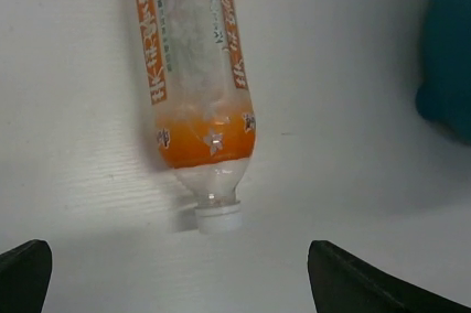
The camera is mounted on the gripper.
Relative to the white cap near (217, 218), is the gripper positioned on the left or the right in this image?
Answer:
left
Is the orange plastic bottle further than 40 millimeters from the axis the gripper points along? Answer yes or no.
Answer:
no
